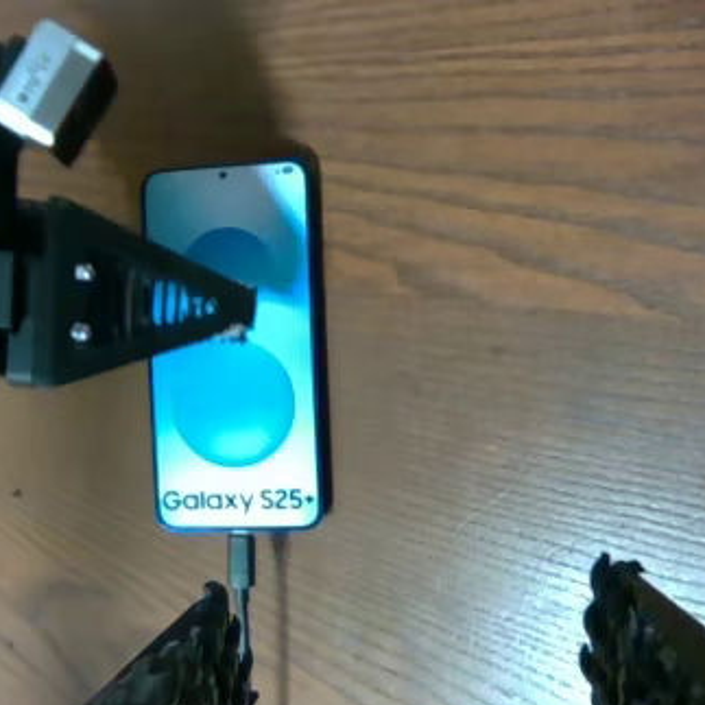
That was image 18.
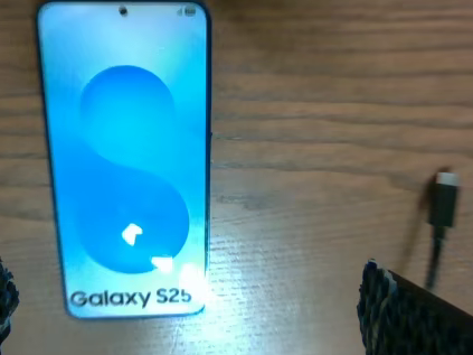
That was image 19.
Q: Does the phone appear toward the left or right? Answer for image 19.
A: left
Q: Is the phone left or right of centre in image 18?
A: left
